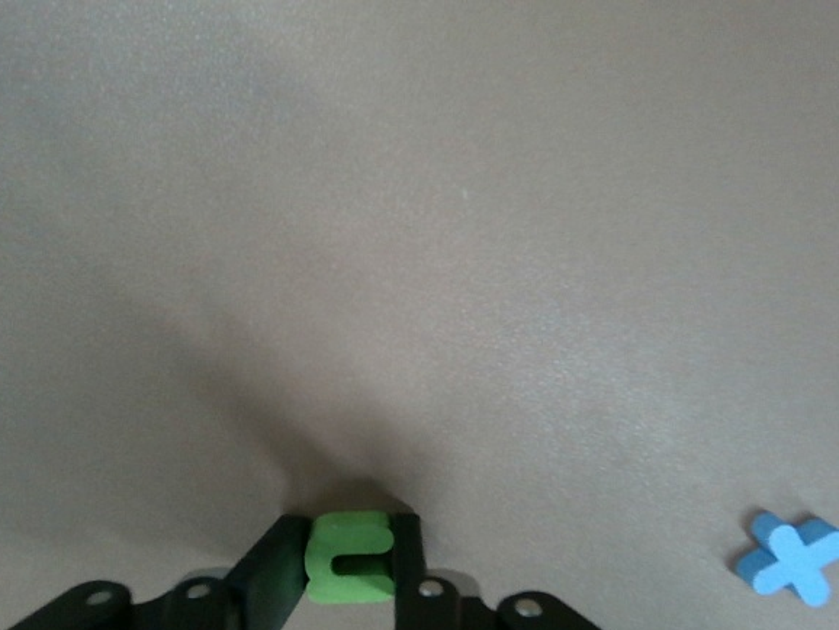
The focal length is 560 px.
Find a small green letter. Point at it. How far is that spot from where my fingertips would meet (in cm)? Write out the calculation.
Where the fingertips would meet: pixel (343, 567), depth ≈ 16.4 cm
Small green letter: pixel (350, 553), depth ≈ 14.9 cm
Forward = object depth - fingertip depth = 14.9 - 16.4 = -1.5 cm
Right of the fingertips ≈ 0.3 cm
Down from the fingertips ≈ -0.9 cm
Straight-line distance = √(forward² + right² + down²) = √((-1.5)² + 0.3² + (-0.9)²) = 1.8 cm
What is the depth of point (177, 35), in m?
0.127
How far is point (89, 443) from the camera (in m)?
0.143
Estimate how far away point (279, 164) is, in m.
0.134
